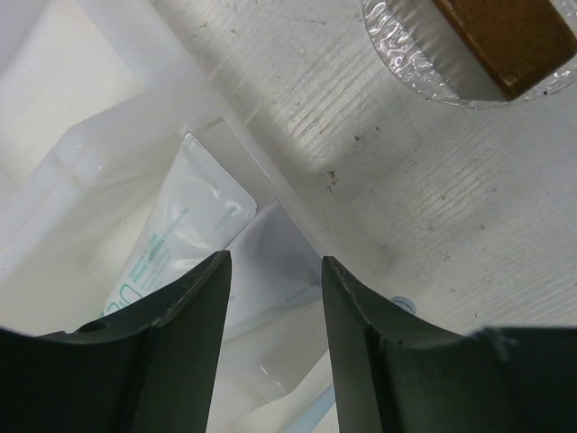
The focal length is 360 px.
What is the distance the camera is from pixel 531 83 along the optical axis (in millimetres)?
91

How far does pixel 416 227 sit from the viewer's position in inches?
7.60

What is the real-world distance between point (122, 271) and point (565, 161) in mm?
237

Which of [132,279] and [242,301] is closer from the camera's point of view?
[242,301]

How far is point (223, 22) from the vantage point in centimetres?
18.5

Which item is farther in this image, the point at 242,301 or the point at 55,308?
the point at 55,308

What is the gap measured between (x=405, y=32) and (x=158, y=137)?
0.415 feet

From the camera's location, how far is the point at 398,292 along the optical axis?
0.208m

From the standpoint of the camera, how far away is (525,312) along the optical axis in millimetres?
192

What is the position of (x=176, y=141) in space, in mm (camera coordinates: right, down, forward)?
(-56, -40, 178)

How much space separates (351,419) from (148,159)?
14.4 cm

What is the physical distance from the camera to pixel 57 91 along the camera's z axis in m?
0.225

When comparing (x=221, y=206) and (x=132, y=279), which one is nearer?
(x=221, y=206)

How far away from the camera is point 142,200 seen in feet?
0.758

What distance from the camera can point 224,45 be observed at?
18.9 centimetres

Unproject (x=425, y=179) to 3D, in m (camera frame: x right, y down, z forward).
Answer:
(0.072, -0.022, 0.184)

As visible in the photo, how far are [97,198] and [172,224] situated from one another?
0.122 feet
